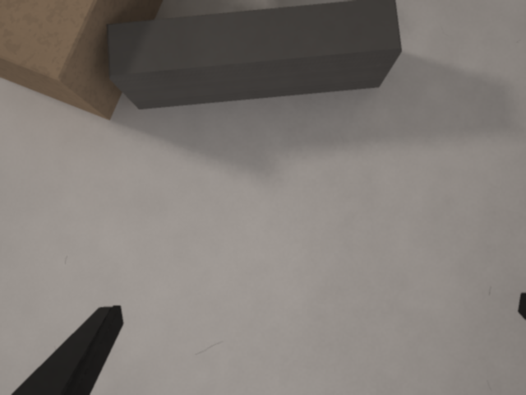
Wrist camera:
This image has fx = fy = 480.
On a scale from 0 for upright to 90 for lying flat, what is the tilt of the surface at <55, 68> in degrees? 90
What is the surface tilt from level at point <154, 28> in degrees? 0
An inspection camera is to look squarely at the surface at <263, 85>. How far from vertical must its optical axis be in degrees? 90
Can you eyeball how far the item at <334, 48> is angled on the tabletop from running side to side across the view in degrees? 5
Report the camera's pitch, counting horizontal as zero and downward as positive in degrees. 83
